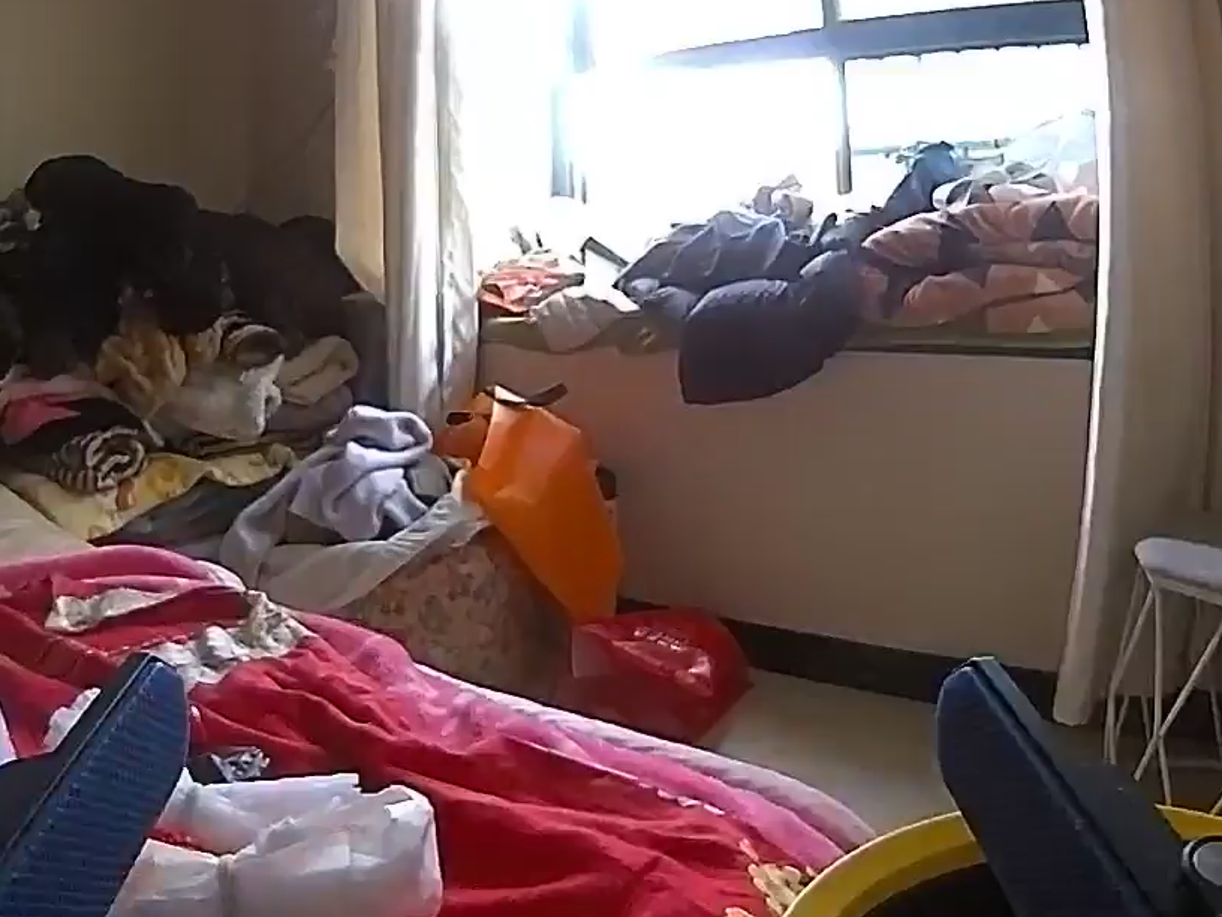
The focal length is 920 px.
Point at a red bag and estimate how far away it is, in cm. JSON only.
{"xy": [667, 675], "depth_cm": 157.1}
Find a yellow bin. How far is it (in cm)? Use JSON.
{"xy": [909, 898], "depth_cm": 34.3}
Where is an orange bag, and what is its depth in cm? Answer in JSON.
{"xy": [535, 486], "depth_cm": 170.0}
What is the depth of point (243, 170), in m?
2.80
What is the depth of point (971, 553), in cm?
149.4
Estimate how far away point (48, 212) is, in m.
1.73
